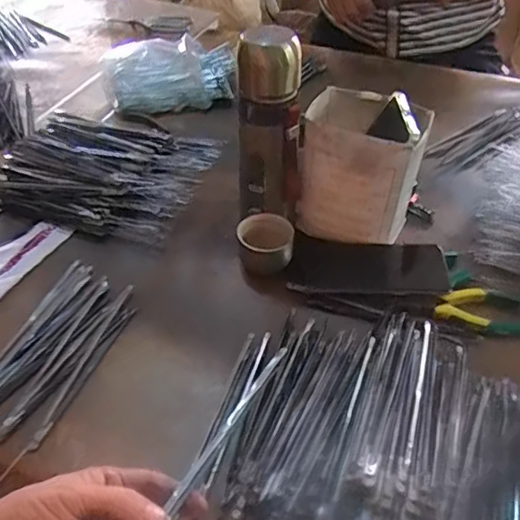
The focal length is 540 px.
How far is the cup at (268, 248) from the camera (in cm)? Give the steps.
Endpoints: (265, 213), (265, 275)
Physical span ≈ 7.2 cm
Span in pixels = 275 - 213 = 62 px
Distance from the camera = focal length * physical span / span in pixels = 540 * 7.2 / 62 = 62.7 cm
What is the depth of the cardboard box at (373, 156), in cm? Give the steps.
Endpoints: (365, 90), (365, 244)
Physical span ≈ 17.5 cm
Span in pixels = 244 - 90 = 154 px
Distance from the camera = focal length * physical span / span in pixels = 540 * 17.5 / 154 = 61.4 cm
